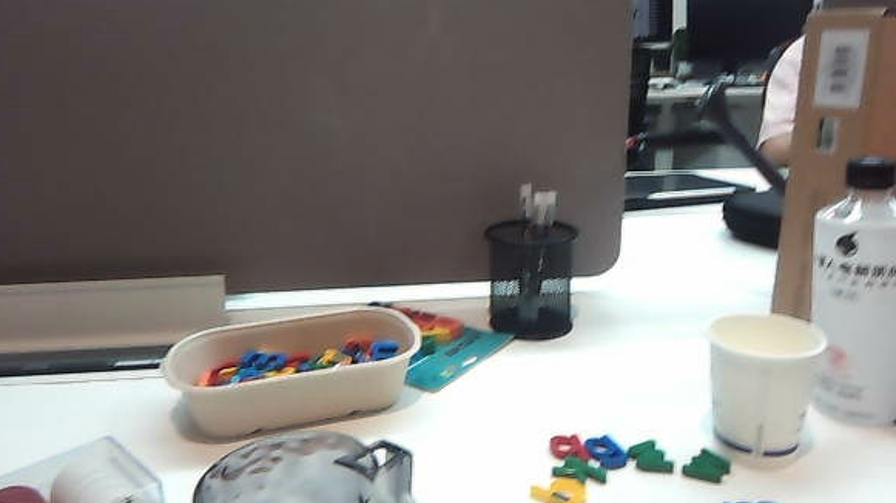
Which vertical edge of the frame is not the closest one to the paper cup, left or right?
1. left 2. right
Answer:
1
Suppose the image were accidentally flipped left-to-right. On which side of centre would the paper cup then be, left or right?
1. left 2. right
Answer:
1
